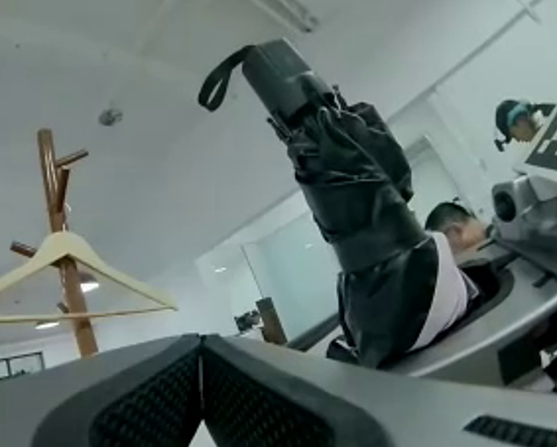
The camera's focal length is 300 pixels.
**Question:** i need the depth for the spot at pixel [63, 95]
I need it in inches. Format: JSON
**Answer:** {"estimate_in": 84.5}

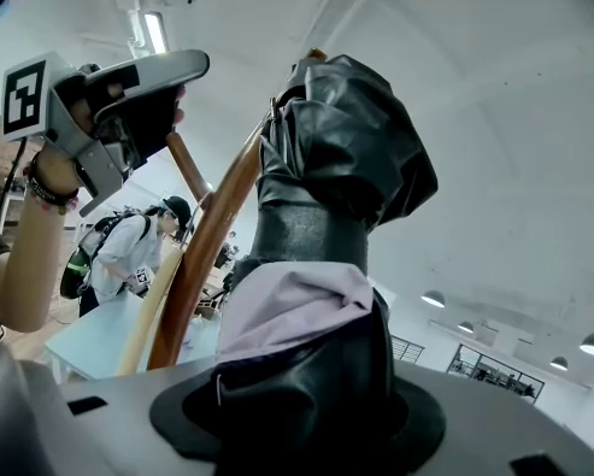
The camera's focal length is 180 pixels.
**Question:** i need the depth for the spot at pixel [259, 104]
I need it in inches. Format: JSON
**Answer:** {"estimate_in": 95.0}

